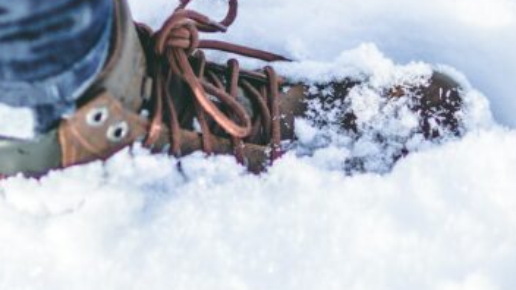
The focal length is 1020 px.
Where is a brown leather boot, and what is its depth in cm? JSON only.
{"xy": [195, 106], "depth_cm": 52.2}
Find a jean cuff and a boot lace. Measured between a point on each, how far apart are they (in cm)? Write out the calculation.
Jean cuff: pixel (25, 91), depth ≈ 42.6 cm
Boot lace: pixel (208, 81), depth ≈ 53.1 cm
Offset in the image plane ≈ 8.0 cm
Depth offset = 53.1 - 42.6 = 10.5 cm
Total distance = sqrt(offset in the image plane^2 + depth offset^2) = sqrt(8.0^2 + 10.5^2) = 13.2 cm
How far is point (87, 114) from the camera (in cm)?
45.6
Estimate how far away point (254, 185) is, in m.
0.518
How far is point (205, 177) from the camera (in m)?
0.519
